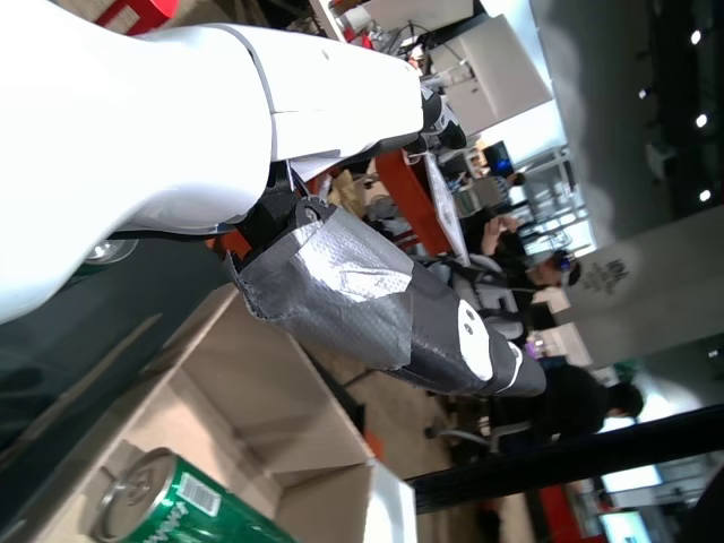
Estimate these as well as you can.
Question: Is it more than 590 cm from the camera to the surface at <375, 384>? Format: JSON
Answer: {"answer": false}

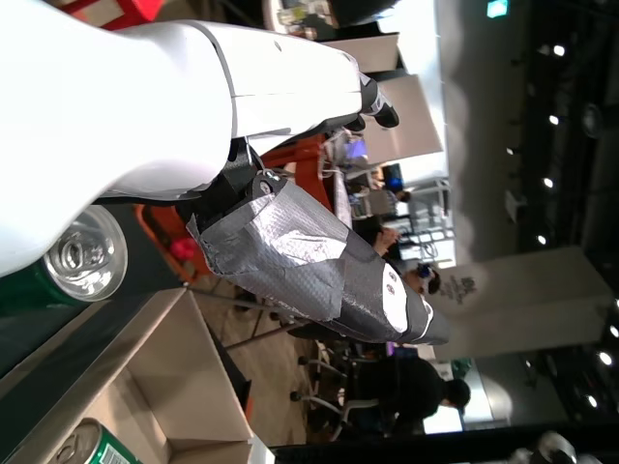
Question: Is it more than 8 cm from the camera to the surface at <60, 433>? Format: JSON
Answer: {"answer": true}

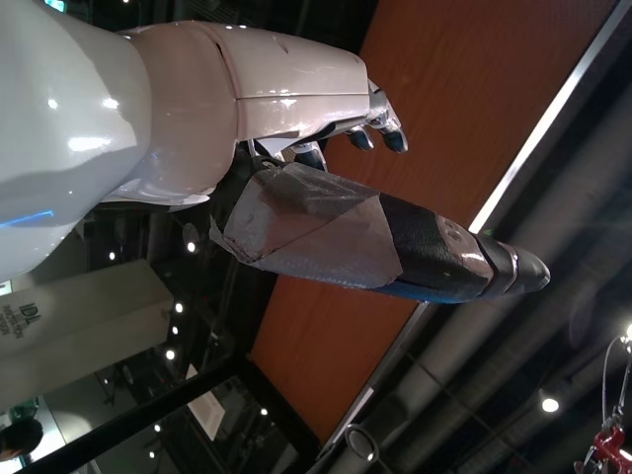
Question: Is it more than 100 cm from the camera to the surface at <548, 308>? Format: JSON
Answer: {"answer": true}

